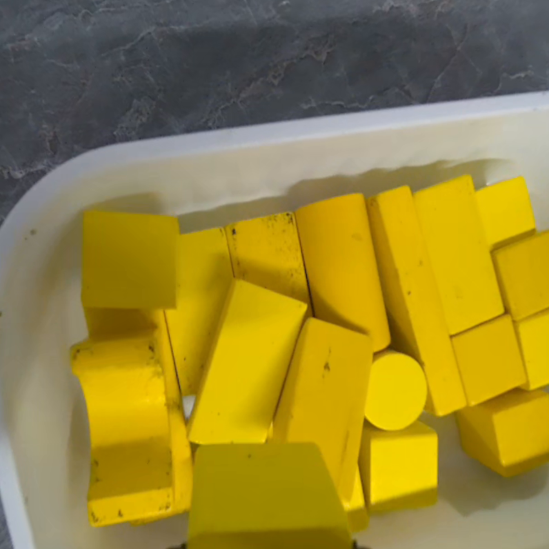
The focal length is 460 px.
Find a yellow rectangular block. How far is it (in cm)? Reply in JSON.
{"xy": [413, 301], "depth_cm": 18.8}
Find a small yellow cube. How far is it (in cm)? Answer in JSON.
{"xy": [528, 263], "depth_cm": 19.6}
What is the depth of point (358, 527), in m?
0.190
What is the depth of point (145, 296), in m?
0.154
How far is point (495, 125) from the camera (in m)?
0.160
